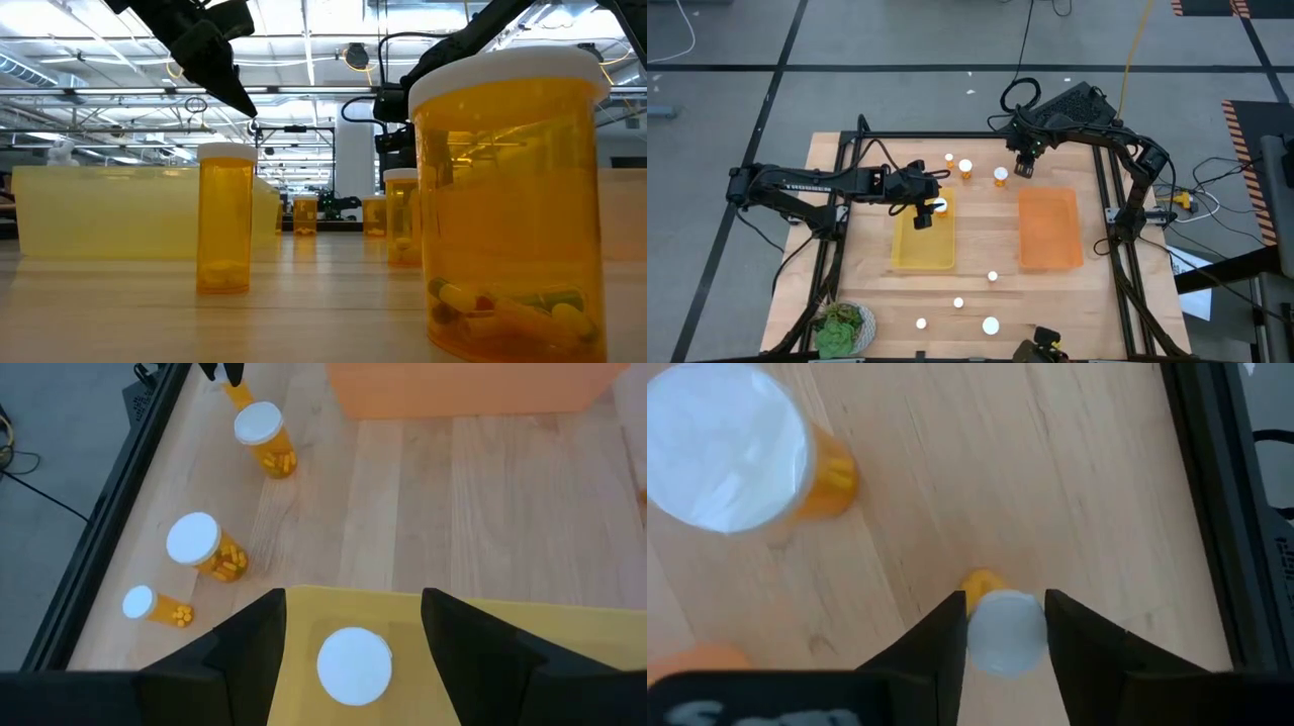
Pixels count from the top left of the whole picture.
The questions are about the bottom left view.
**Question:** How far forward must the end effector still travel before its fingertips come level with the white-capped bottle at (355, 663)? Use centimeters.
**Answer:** About 6.2 cm

